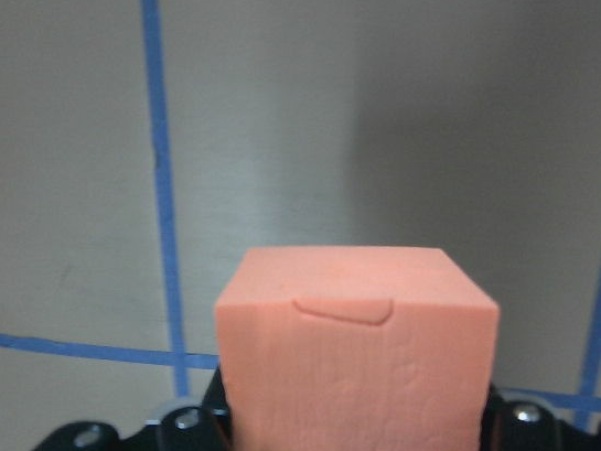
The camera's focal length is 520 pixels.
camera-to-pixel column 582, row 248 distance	266 mm
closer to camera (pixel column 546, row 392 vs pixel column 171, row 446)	pixel column 171, row 446
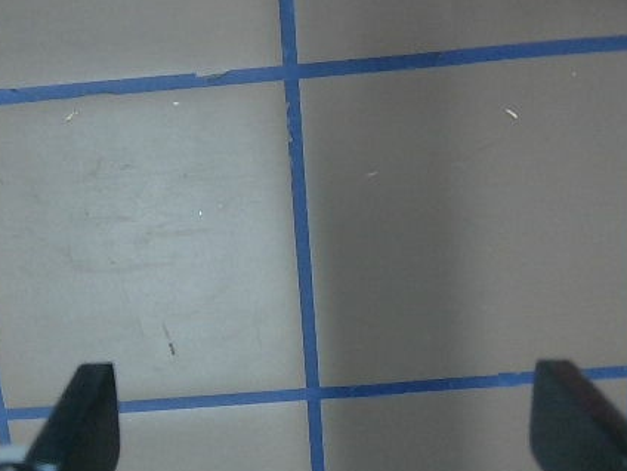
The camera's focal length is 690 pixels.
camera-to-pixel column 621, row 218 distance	498 mm
